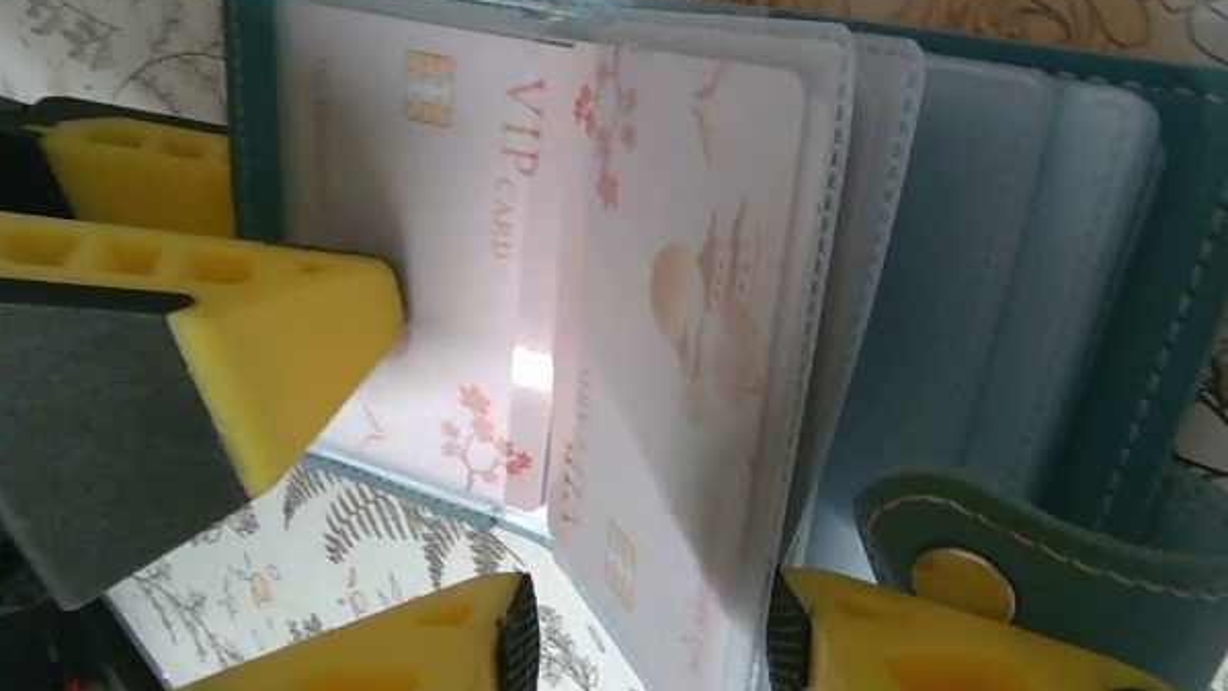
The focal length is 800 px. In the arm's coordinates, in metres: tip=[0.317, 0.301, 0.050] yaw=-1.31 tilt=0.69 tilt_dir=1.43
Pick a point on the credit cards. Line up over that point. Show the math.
Credit cards: pixel (689, 281)
Where the gripper would land: (697, 572)
Error right in the image ≈ -0.002 m
Error up in the image ≈ 0.037 m
Image right, in the arm's axes = (cos(yaw), sin(yaw)) = (cos(-1.31), sin(-1.31)) = (0.258, -0.966)
Image up, in the arm's axes = (-sin(yaw), cos(yaw)) = (0.966, 0.258)
Move = error right × image right + error up × image up = -0.002 × (0.258, -0.966) + 0.037 × (0.966, 0.258) = (0.035, 0.011) m
Target = tip + move = (0.317, 0.301) + (0.035, 0.011) = (0.352, 0.312) m
Length of the move = √(0.035² + 0.011²) = 0.037 m
Lined up before moving (within 0.02 m)? 0.037 ≥ 0.02, so no
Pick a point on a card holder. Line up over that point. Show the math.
Card holder: pixel (1212, 263)
Where the gripper would land: (697, 572)
Error right in the image ≈ 0.049 m
Error up in the image ≈ 0.040 m
Image right, in the arm's axes = (cos(yaw), sin(yaw)) = (cos(-1.31), sin(-1.31)) = (0.258, -0.966)
Image up, in the arm's axes = (-sin(yaw), cos(yaw)) = (0.966, 0.258)
Move = error right × image right + error up × image up = 0.049 × (0.258, -0.966) + 0.040 × (0.966, 0.258) = (0.051, -0.037) m
Target = tip + move = (0.317, 0.301) + (0.051, -0.037) = (0.368, 0.264) m
Length of the move = √(0.051² + (-0.037)²) = 0.063 m
Lined up before moving (within 0.02 m)? 0.063 ≥ 0.02, so no
